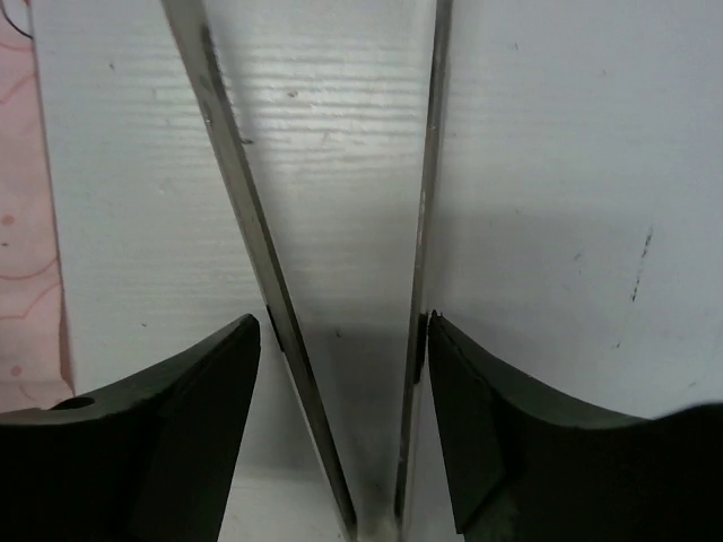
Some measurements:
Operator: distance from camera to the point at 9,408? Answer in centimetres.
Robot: 17 cm
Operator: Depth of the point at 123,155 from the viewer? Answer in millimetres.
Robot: 152 mm
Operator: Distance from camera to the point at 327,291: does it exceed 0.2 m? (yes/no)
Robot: no
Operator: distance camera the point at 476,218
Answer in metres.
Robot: 0.15 m
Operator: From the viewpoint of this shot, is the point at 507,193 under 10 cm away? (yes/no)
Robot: no
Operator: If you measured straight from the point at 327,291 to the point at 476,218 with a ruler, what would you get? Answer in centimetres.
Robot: 6 cm
